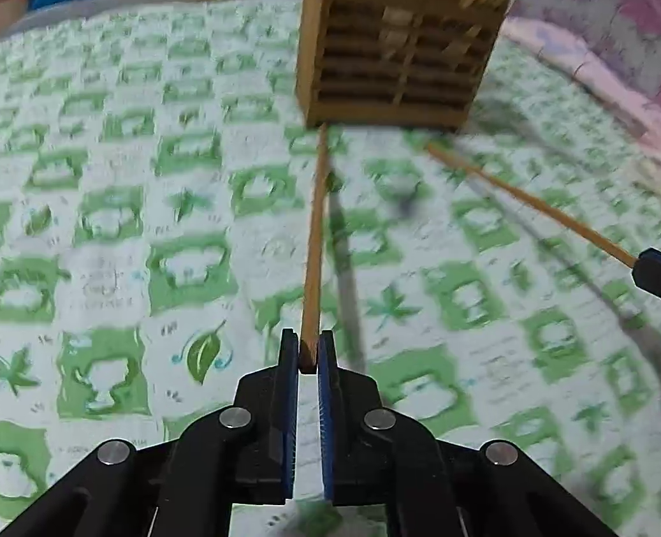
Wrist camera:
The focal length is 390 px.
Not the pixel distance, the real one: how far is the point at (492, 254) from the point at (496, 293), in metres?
0.030
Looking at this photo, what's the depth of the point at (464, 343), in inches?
7.5
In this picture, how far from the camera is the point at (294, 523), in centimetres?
12.5
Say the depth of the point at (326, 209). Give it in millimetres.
229
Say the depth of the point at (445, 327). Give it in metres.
0.193
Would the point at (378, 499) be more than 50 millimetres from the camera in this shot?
Yes
